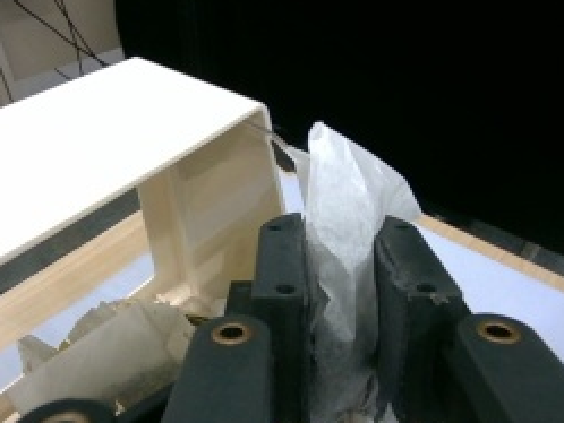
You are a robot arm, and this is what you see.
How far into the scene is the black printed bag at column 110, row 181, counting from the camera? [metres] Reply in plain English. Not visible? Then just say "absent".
absent

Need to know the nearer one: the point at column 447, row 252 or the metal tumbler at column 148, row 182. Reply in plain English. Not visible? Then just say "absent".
absent

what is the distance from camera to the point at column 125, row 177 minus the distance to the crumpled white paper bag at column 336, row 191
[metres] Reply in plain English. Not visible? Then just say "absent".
Close to 0.034 metres.

